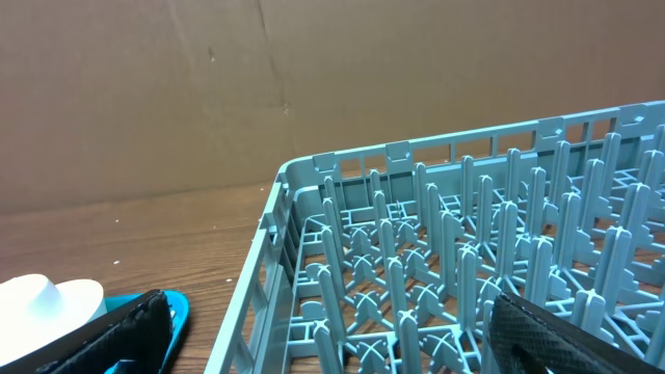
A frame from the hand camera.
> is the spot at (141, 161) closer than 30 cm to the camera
Nope.
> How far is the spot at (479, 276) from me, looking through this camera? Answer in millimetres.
338 mm.
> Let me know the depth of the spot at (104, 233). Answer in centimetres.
58.3 cm.
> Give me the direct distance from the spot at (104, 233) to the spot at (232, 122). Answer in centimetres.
29.5 cm.
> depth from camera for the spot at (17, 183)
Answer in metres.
0.716 m.
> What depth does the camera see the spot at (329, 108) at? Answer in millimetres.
583 mm.
